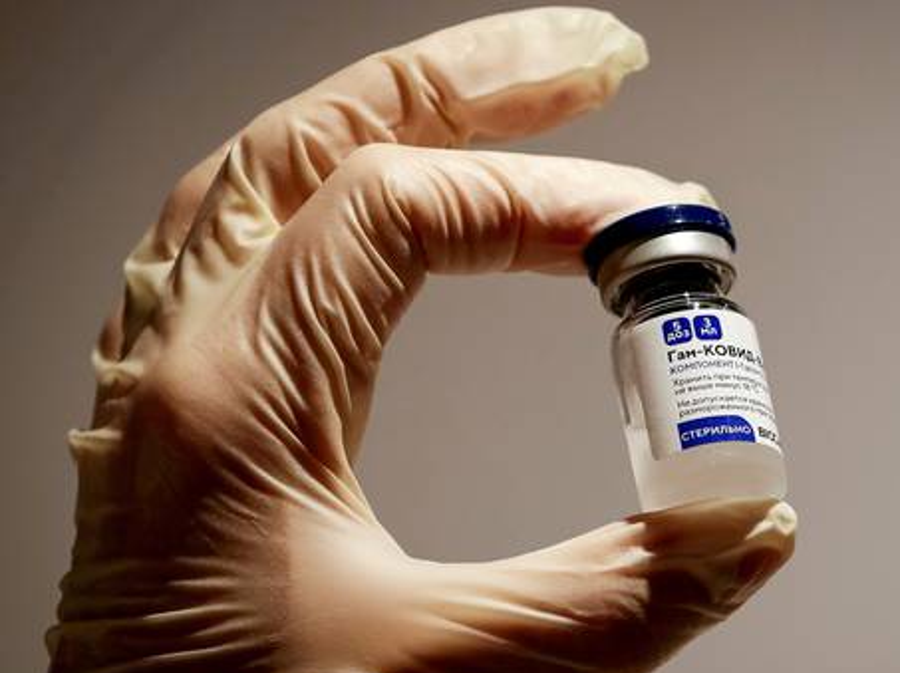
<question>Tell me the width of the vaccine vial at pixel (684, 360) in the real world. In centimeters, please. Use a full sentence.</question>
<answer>The breadth of the vaccine vial at pixel (684, 360) is about 2.0 centimetres.</answer>
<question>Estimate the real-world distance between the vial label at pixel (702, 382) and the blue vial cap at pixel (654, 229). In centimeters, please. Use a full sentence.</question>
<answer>Going straight from the vial label at pixel (702, 382) to the blue vial cap at pixel (654, 229) covers 2.7 centimetres.</answer>
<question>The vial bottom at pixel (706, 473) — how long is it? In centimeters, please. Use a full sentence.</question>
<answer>The longest visible dimension of the vial bottom at pixel (706, 473) is 2.2 centimetres.</answer>
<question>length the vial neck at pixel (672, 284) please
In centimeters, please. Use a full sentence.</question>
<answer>End to end, the vial neck at pixel (672, 284) spans about 1.8 centimetres.</answer>
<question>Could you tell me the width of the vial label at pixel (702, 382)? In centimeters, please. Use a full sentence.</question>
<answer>The estimated width of the vial label at pixel (702, 382) is 1.9 centimetres.</answer>
